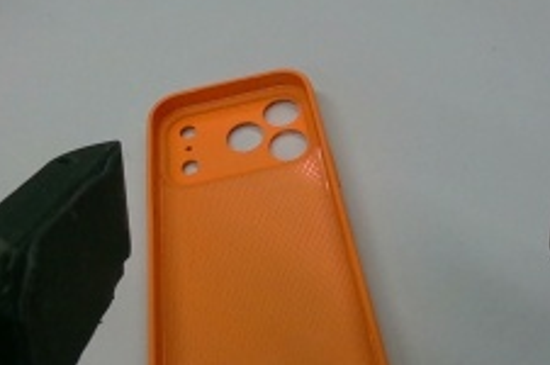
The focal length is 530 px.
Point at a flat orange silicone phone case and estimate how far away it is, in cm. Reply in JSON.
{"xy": [264, 256], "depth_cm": 19.8}
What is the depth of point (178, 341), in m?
0.18
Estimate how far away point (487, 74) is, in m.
0.24
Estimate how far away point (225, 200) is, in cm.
21.6
